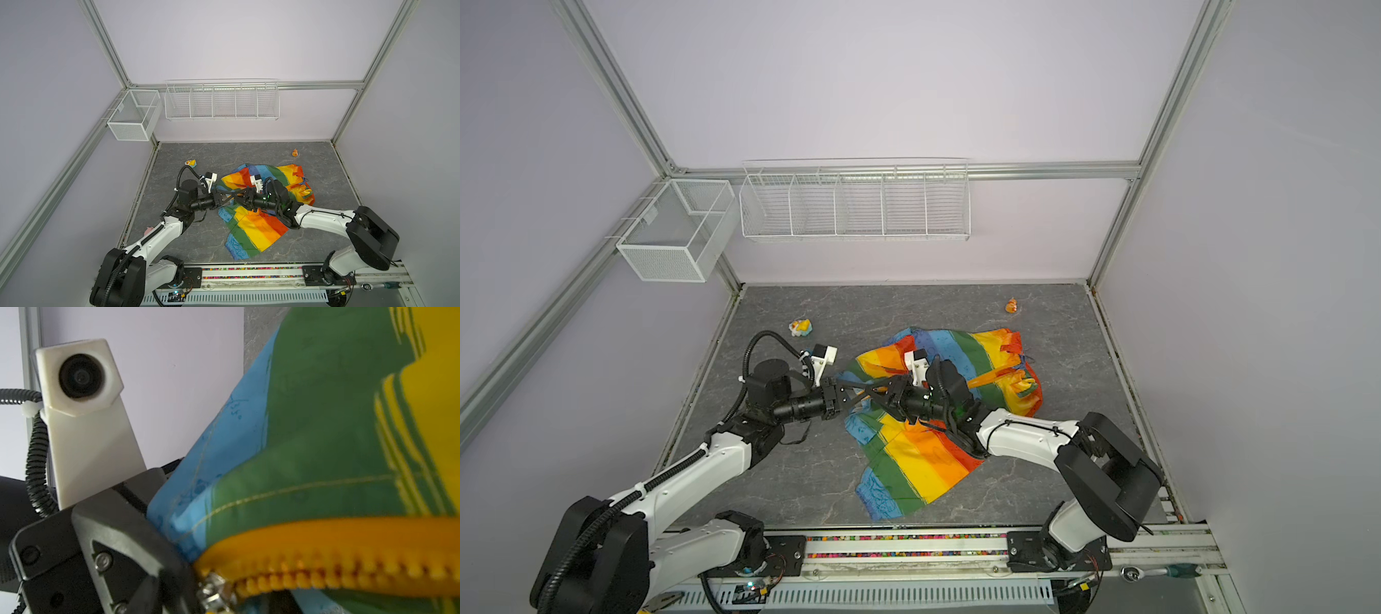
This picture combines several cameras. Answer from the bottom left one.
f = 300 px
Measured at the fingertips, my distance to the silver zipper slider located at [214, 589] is 1.4 cm.
